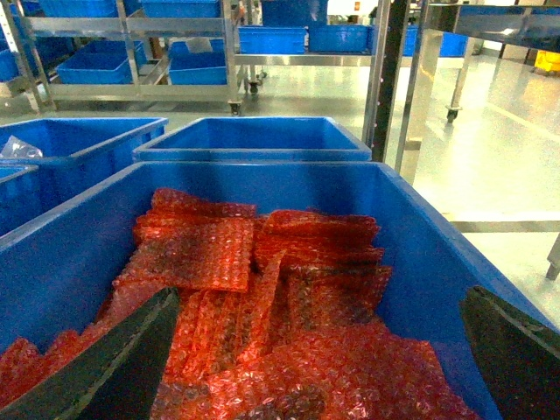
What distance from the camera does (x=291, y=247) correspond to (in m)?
0.400

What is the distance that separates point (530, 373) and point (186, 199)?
0.428m

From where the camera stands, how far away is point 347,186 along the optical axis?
495 mm

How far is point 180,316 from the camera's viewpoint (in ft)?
0.962

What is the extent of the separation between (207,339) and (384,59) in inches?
25.20

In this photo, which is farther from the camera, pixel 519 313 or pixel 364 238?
pixel 364 238

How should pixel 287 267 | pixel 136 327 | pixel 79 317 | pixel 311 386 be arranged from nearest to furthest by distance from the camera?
1. pixel 136 327
2. pixel 311 386
3. pixel 79 317
4. pixel 287 267

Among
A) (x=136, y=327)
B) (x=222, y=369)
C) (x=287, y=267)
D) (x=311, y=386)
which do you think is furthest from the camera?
(x=287, y=267)

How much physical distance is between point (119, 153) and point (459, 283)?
635mm

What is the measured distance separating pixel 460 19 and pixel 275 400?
0.647m

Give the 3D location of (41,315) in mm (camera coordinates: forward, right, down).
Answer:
(277, -194, 78)

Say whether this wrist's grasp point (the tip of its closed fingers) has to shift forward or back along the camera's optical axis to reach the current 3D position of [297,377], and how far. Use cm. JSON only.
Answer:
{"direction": "forward", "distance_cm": 12.6}

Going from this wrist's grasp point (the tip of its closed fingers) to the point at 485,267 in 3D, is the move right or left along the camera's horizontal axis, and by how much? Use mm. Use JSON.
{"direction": "right", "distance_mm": 121}

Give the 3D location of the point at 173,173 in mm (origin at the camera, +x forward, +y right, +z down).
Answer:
(483, -155, -60)

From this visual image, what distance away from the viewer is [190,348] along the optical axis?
27.2 cm

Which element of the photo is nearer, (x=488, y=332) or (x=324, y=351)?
(x=488, y=332)

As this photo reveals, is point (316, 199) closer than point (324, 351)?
No

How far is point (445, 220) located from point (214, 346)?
0.220m

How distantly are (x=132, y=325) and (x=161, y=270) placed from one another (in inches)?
11.85

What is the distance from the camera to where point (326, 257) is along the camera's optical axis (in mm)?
395

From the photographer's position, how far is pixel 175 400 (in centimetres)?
22.1

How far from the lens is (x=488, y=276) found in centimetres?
21.8

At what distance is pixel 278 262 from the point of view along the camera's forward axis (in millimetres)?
354

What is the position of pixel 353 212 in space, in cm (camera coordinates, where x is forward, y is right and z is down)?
(50.9, 9.7, -0.8)

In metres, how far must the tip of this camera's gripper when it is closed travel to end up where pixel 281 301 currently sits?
0.263

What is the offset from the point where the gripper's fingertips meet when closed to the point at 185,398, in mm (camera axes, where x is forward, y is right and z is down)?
(124, -74, 94)

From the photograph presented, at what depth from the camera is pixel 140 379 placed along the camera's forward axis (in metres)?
0.078
